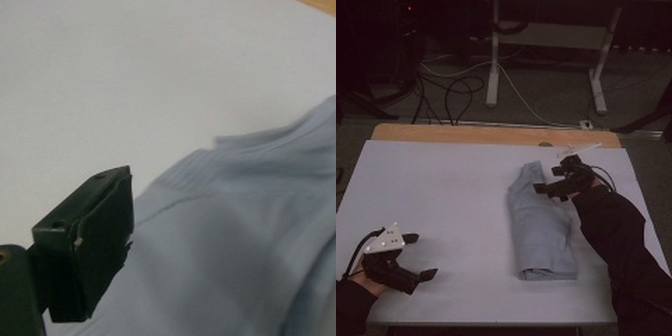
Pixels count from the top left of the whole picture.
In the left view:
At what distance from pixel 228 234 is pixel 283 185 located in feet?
0.154

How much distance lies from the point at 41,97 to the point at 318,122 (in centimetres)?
25.8

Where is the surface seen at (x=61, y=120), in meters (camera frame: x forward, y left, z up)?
(0.291, 0.094, 0.042)

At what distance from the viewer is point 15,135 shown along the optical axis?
29.7 centimetres

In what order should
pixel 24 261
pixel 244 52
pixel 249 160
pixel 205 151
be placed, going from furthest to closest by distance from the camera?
pixel 244 52, pixel 205 151, pixel 249 160, pixel 24 261

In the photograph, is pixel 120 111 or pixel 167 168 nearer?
pixel 167 168

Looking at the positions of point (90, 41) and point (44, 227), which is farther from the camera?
point (90, 41)

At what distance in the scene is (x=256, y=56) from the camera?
10.60 inches

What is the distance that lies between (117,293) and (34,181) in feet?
0.414

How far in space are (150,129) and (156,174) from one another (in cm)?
4.5

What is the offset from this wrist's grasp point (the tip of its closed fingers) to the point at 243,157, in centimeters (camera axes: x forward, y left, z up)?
(8.9, -2.3, 1.3)

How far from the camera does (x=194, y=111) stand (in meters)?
0.254

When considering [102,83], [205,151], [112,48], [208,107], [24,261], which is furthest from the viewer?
[112,48]

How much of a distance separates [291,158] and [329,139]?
0.027 metres

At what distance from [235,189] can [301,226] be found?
4.6 centimetres

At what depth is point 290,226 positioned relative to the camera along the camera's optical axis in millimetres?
173

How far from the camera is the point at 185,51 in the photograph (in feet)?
0.982

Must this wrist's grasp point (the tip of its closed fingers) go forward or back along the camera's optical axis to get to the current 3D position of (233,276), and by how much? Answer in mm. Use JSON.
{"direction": "forward", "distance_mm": 57}

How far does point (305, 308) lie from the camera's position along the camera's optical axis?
0.153 metres

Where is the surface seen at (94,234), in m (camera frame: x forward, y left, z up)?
(0.074, 0.017, -0.015)

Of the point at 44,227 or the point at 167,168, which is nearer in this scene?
the point at 44,227

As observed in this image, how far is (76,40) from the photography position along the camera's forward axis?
0.358 metres

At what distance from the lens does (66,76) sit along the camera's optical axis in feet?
1.071

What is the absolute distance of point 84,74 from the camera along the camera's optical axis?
0.320 m

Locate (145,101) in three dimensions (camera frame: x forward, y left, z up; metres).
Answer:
(0.277, 0.019, 0.059)

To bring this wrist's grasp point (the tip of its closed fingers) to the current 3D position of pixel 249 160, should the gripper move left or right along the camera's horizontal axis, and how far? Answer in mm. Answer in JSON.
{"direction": "right", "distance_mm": 27}

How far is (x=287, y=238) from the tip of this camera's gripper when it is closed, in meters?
0.082
